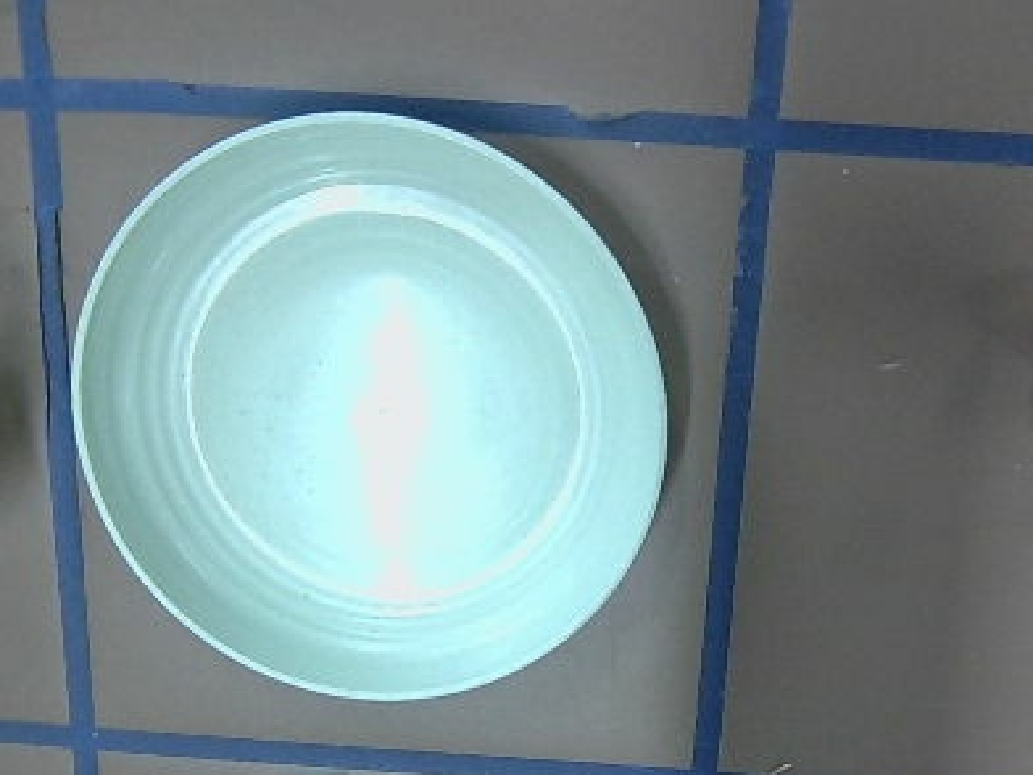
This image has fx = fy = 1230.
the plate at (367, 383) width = 19.3 centimeters
